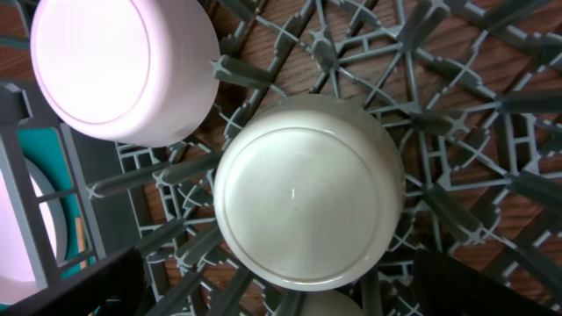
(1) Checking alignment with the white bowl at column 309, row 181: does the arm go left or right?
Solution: Right.
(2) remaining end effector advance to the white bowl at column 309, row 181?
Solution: Around 5.1 centimetres to go.
